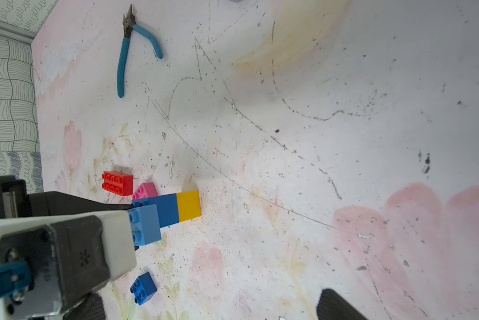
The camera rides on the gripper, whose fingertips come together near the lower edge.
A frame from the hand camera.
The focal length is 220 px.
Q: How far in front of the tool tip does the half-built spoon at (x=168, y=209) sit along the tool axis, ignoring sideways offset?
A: 14.3 cm
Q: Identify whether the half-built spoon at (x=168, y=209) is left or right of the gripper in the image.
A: left
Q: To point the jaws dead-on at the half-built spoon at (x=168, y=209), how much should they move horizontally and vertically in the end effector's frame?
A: left by 4.5 cm, down by 5.2 cm
